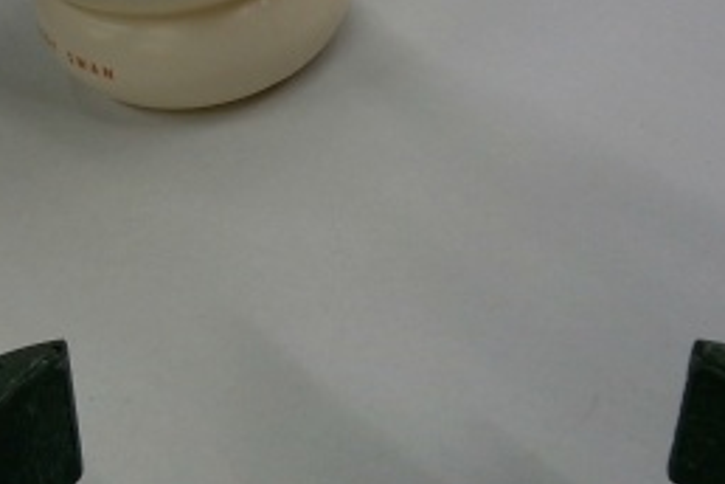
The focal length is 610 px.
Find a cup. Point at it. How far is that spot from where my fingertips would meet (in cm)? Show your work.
Where the fingertips would meet: at (364, 353), depth ≈ 11.2 cm
Cup: at (189, 49), depth ≈ 16.8 cm
Forward = object depth - fingertip depth = 16.8 - 11.2 = 5.6 cm
Right of the fingertips ≈ -4.4 cm
Down from the fingertips ≈ -8.0 cm
Distance = √(forward² + right² + down²) = √(5.6² + (-4.4)² + (-8.0)²) = 10.7 cm
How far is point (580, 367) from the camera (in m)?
0.138
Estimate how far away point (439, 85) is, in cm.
19.0
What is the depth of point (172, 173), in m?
0.180
